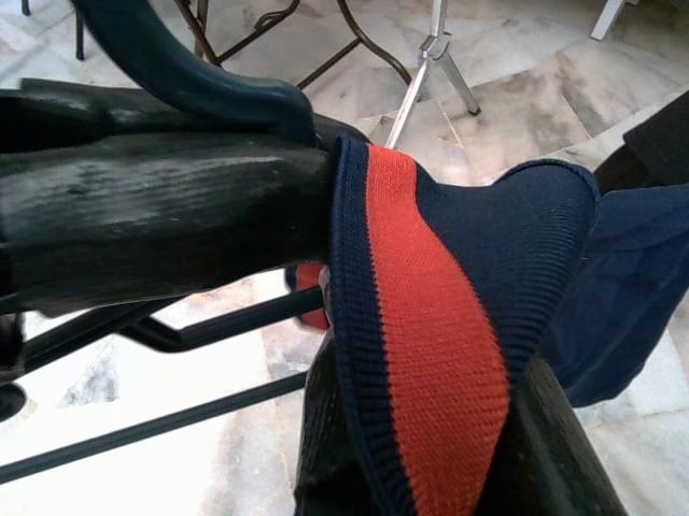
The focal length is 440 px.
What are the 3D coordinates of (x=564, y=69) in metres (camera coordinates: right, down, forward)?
(0.598, -0.507, 1.183)

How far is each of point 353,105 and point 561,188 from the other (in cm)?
112.2

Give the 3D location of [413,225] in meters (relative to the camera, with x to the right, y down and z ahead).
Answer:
(0.010, -0.004, 0.066)

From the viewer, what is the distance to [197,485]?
2.390 ft

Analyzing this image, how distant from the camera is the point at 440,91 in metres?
1.156

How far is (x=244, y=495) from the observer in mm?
718

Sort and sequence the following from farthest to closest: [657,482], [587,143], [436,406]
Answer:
1. [587,143]
2. [657,482]
3. [436,406]

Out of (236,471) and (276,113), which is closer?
(276,113)

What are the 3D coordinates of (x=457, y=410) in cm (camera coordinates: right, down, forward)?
(1.4, 2.0, 5.5)

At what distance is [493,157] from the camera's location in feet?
3.393

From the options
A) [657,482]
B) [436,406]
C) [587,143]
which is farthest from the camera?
[587,143]

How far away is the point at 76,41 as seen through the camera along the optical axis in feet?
4.366

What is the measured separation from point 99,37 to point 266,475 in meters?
0.788

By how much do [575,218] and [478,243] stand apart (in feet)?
0.064

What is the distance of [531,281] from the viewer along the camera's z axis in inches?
2.45

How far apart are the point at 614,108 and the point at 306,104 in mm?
1287

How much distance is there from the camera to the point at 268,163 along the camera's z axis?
6.0 cm

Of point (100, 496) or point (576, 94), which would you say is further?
point (576, 94)

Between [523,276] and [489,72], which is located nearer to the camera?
[523,276]

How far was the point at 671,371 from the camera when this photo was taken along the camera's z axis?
77.9 centimetres

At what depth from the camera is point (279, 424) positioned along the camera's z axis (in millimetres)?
769
